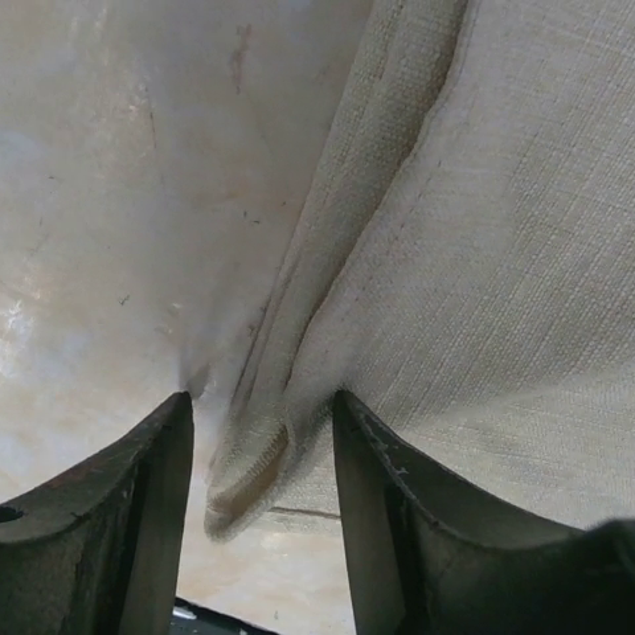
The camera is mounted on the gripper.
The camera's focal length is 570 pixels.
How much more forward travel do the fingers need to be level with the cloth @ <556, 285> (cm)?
1 centimetre.

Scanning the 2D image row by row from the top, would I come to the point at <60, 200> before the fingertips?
Yes.

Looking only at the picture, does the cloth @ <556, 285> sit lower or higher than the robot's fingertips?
The cloth @ <556, 285> is higher in the picture.

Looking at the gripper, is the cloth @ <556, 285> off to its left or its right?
Right.

